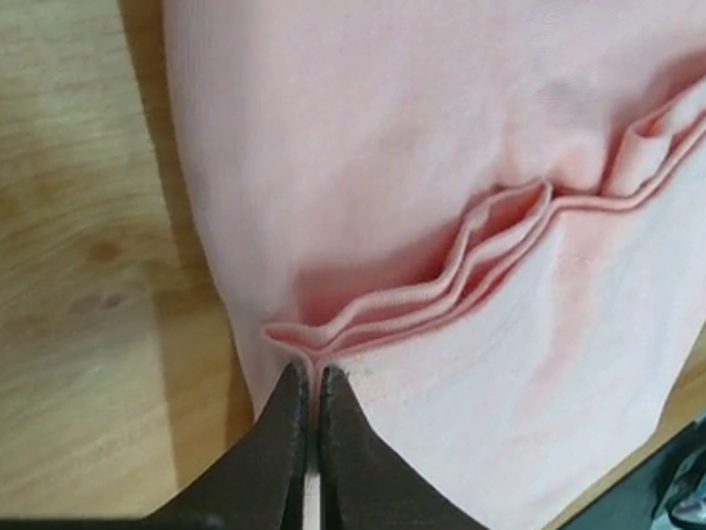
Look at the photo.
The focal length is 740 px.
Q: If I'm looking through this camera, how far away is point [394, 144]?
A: Estimated at 6.2 in.
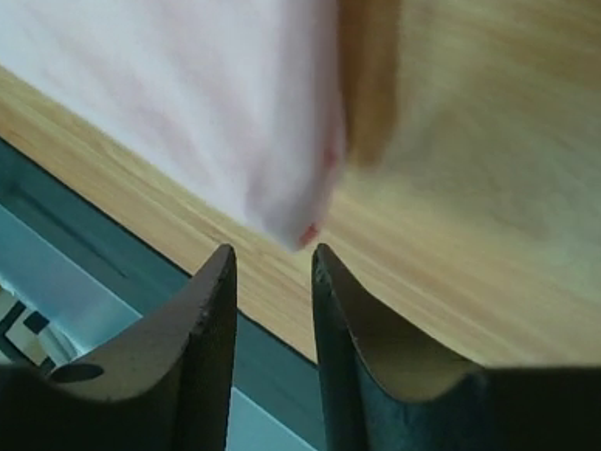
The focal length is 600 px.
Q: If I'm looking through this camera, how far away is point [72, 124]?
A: Estimated at 10.6 in.
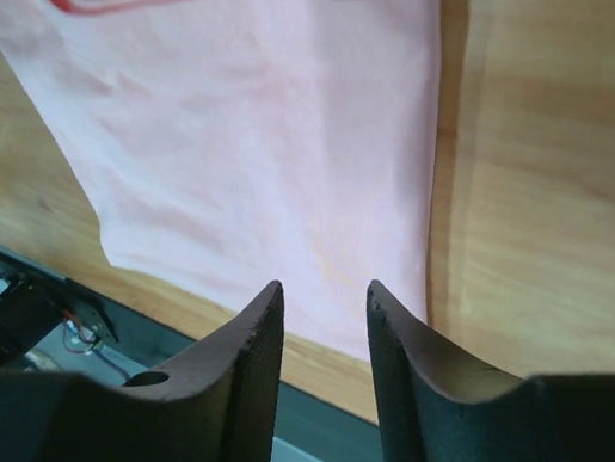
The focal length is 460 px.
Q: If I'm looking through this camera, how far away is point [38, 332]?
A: Estimated at 20.7 in.
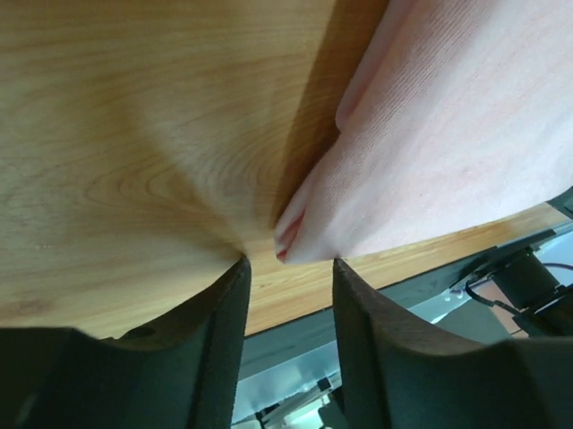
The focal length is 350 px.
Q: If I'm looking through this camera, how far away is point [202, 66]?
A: Estimated at 2.8 in.
